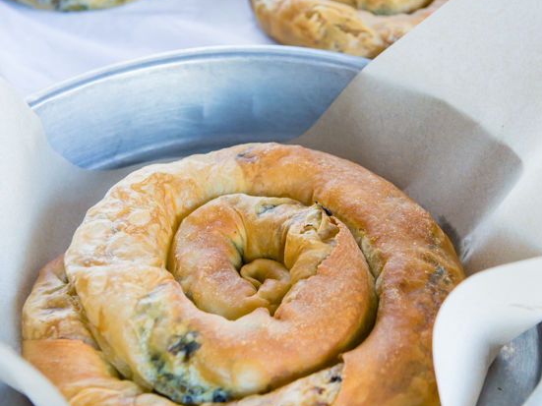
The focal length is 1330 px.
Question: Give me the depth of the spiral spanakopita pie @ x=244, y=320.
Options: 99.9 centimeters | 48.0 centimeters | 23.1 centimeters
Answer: 48.0 centimeters

